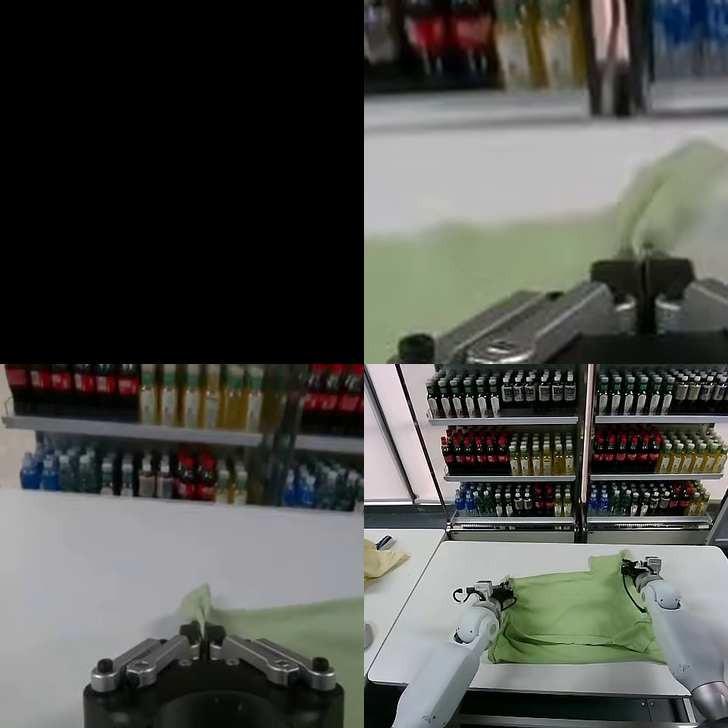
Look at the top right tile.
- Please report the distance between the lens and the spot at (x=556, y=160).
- about 28.6 centimetres
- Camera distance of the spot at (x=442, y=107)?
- about 121.4 centimetres
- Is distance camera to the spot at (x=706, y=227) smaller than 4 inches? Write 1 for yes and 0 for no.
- 0
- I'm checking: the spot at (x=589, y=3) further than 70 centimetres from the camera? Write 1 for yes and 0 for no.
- 1
